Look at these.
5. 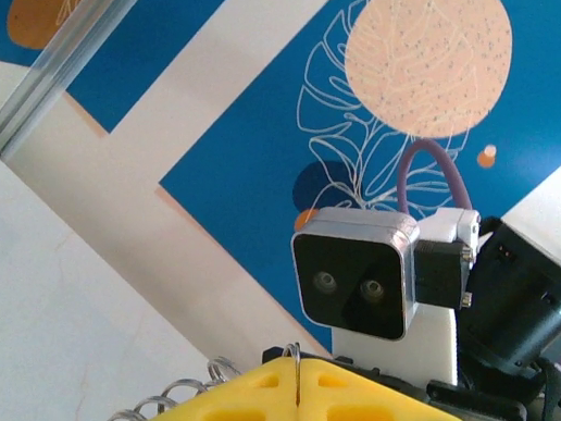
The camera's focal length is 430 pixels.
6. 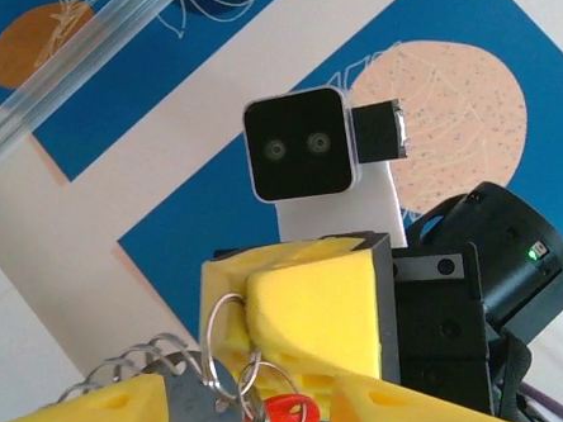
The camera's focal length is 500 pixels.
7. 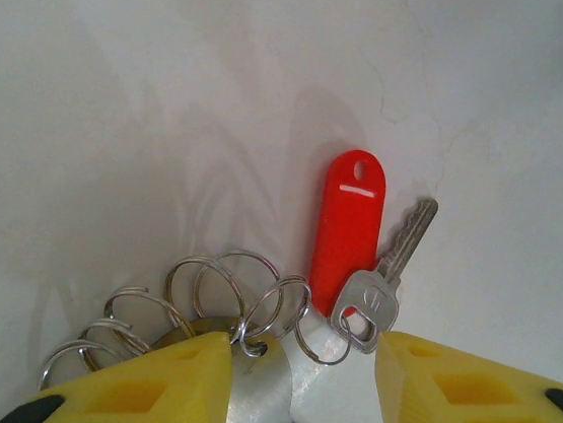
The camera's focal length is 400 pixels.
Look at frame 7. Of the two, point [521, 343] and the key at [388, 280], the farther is point [521, 343].
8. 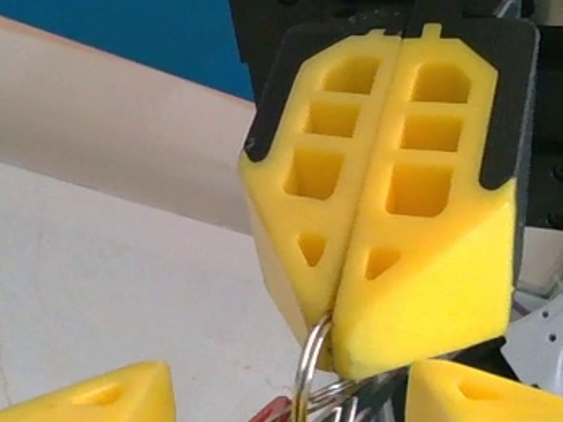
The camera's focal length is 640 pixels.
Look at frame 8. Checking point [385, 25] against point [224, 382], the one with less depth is point [385, 25].
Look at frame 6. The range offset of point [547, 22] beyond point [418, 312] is forty-nine centimetres.
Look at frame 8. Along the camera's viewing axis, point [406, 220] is ten centimetres out.
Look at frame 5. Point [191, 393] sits fifty-eight centimetres from the camera.
